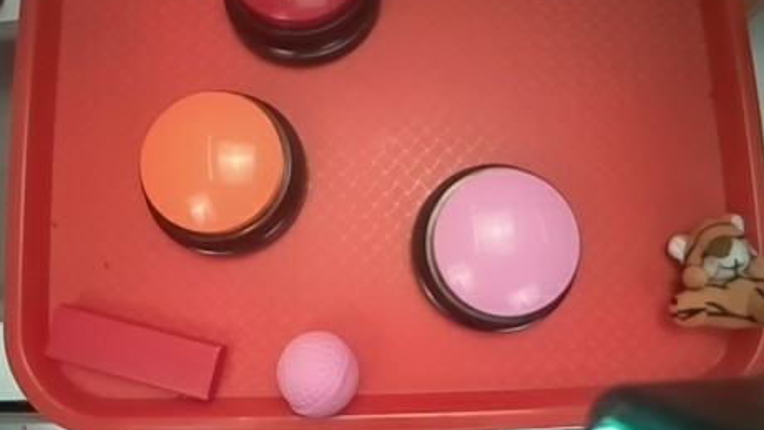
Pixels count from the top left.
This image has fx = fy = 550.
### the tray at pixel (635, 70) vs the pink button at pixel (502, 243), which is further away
The tray.

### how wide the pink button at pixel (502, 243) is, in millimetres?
74mm.

